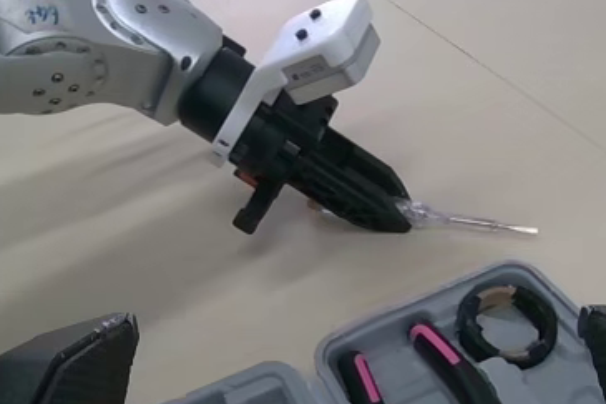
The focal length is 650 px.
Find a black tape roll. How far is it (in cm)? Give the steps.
Pixel: (488, 298)
Edge pixels: (457, 315), (557, 333)
Size in the image = sqrt((557 - 457)^2 + (333 - 315)^2) = 102 px
Real size ≈ 4.6 cm
Depth = focal length * real size / size in the image = 650 * 4.6 / 102 = 29.3 cm
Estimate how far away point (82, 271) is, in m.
0.38
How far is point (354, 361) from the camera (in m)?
0.29
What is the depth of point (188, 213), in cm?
41.1
